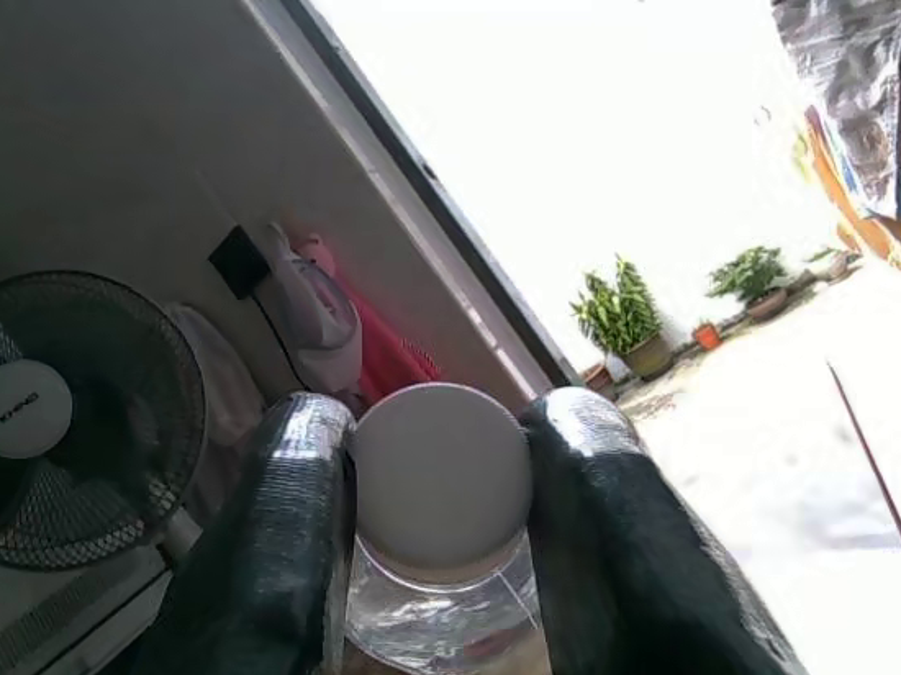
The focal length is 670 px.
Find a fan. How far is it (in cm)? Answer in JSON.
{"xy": [27, 420], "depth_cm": 67.7}
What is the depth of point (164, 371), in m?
0.80
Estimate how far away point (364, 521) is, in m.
0.09
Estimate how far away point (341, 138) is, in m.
0.89
